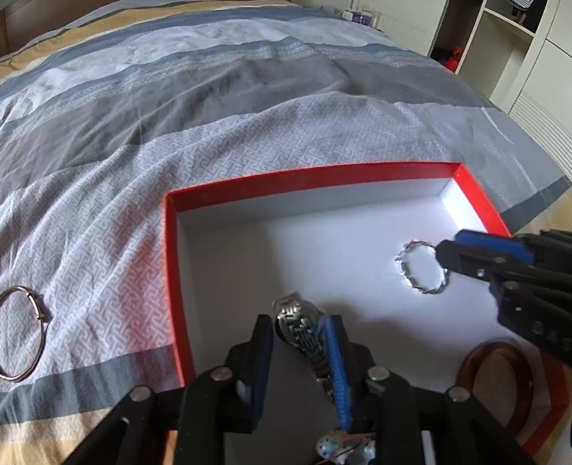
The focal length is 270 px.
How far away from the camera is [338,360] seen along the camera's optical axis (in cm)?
8.0

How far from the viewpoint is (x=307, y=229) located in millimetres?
167

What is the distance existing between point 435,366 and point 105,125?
0.352m

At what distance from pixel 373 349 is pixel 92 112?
0.371 metres

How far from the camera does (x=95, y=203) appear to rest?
0.548ft

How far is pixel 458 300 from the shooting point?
0.151 m

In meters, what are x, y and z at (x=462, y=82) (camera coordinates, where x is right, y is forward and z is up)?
(0.361, 0.414, 0.324)

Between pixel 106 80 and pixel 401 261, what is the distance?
1.526ft

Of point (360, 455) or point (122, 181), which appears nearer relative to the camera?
point (360, 455)

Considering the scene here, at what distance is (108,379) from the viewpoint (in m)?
0.101

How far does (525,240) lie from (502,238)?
17 millimetres

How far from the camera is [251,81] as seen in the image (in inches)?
10.95

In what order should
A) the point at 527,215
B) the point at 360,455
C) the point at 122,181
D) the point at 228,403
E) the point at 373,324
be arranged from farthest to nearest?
the point at 527,215 > the point at 122,181 > the point at 373,324 > the point at 360,455 > the point at 228,403

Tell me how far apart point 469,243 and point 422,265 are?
0.037 meters

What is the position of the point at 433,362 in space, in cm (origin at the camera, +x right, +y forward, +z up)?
(8.5, 12.7, -7.4)

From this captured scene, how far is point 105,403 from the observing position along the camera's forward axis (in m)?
0.093

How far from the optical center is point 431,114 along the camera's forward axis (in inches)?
11.21

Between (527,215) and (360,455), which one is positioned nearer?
(360,455)

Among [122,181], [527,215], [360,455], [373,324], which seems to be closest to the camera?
[360,455]

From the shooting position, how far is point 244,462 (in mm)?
91

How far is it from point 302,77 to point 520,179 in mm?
298

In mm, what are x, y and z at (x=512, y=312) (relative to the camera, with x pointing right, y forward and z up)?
(85, 72, -28)
